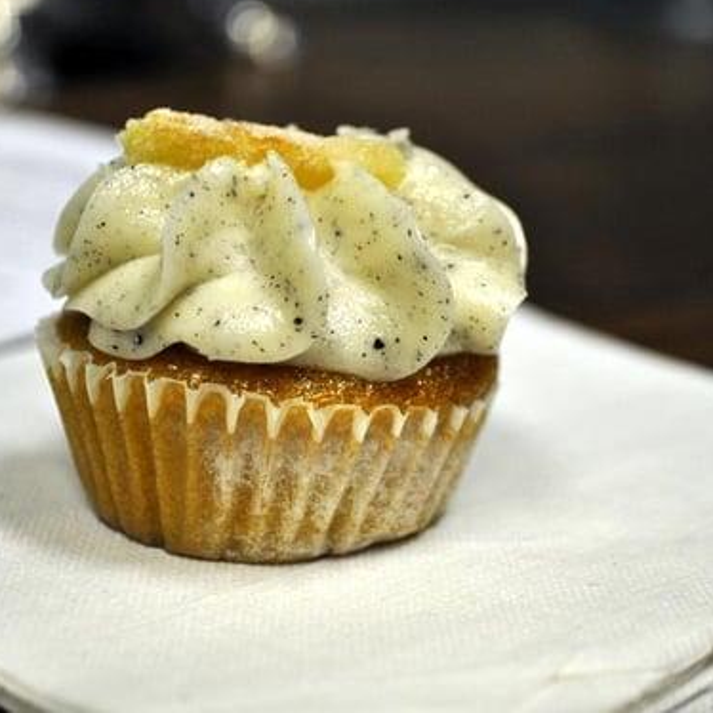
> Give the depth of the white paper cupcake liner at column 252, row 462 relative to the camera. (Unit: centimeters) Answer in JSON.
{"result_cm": 39.2}
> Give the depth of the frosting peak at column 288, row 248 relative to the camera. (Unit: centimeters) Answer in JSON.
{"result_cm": 38.5}
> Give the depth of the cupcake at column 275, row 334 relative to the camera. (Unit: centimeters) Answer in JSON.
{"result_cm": 38.3}
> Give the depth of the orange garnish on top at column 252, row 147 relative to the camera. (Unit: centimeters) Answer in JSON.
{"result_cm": 39.3}
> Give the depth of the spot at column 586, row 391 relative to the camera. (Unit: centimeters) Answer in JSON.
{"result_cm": 46.8}
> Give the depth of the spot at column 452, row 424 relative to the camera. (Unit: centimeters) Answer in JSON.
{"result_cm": 40.2}
